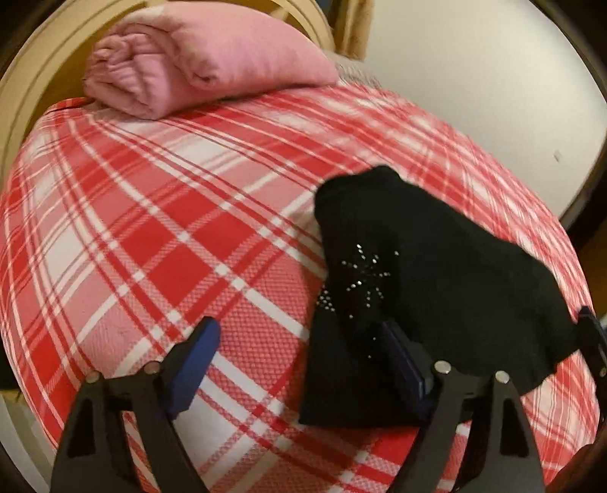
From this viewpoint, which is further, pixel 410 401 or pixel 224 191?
pixel 224 191

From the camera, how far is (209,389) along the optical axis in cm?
9.3

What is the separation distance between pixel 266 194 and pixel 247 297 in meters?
0.089

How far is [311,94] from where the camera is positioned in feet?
1.227

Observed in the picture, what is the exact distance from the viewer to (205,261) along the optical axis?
5.22 inches

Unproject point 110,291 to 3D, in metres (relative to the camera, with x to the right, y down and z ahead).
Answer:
(-0.112, 0.019, 0.106)

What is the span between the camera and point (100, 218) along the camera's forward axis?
0.431 feet

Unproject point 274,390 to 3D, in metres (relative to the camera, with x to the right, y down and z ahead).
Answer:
(-0.011, 0.063, 0.099)

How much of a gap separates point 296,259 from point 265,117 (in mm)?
232

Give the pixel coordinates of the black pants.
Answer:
[425, 266]

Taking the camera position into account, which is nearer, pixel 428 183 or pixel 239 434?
pixel 239 434

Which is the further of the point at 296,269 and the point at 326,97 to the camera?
the point at 326,97

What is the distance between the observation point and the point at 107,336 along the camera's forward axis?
0.092 metres

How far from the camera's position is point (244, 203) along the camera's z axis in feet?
0.550

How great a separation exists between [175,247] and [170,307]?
41mm

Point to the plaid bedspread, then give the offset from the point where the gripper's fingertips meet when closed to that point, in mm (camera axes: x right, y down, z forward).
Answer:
(152, 228), offset (-100, -57, 7)

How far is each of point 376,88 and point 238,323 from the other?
0.922 meters

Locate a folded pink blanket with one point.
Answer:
[197,57]

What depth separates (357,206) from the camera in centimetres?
13.6

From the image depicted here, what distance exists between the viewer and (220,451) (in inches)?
2.97
